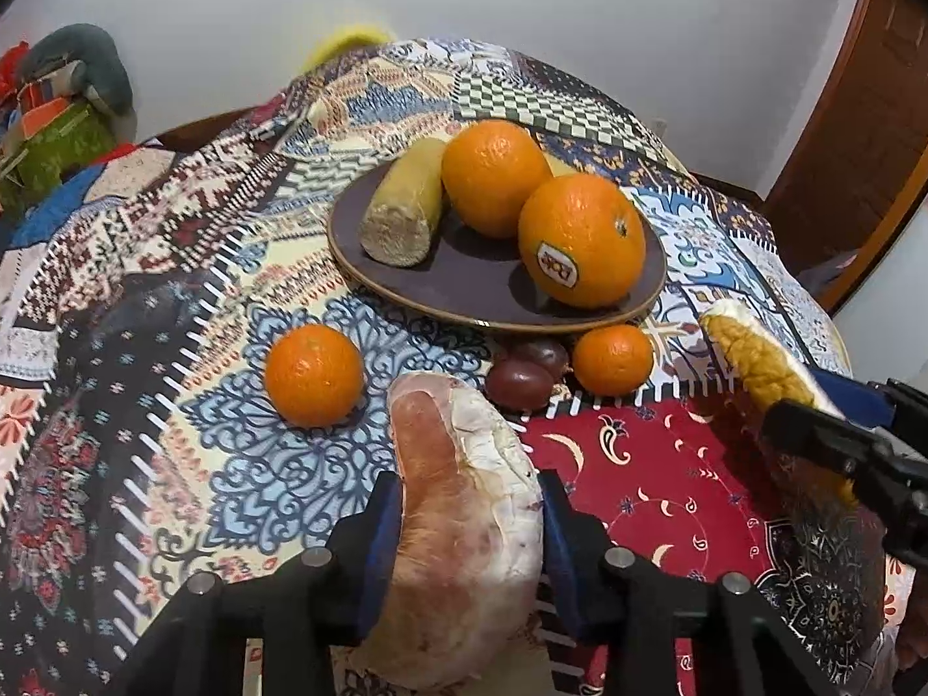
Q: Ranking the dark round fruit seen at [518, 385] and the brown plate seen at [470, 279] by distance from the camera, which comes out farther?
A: brown plate
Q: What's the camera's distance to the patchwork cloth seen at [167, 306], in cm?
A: 15.4
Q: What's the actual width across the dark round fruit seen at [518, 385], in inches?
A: 1.0
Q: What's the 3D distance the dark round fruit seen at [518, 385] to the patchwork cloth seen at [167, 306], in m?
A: 0.172
